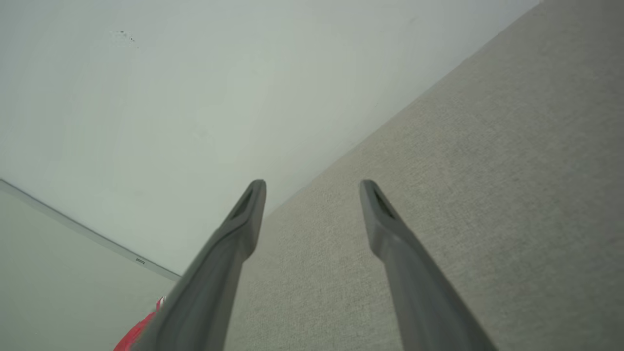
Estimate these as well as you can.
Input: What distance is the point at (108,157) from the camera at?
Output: Looks like 73.2 cm.
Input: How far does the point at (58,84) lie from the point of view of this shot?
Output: Approximately 60.9 cm.
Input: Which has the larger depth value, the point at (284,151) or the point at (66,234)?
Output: It would be the point at (66,234).
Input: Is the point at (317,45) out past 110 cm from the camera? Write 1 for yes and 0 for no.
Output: 0
